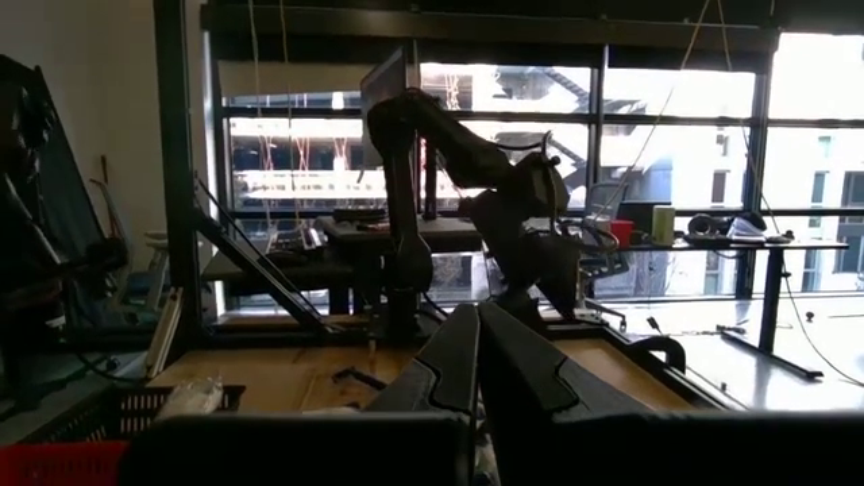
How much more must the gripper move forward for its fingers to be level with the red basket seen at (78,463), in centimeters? 17.2
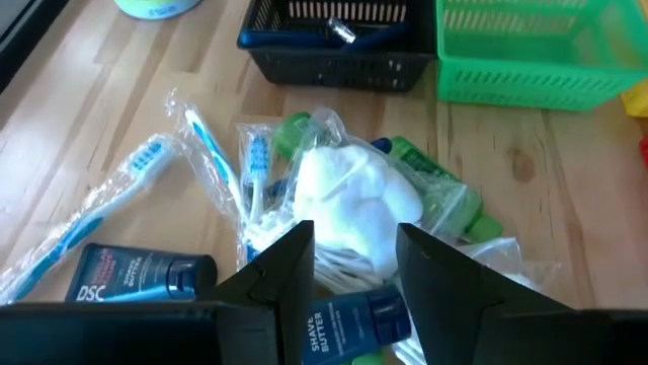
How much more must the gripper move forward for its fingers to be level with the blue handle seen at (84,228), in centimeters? 11.0
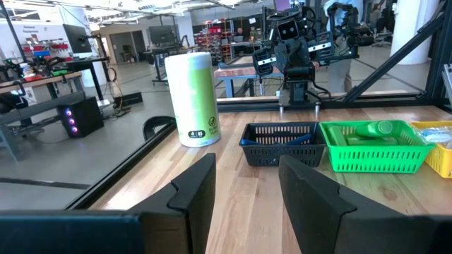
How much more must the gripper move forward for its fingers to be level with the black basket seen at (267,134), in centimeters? 40.4
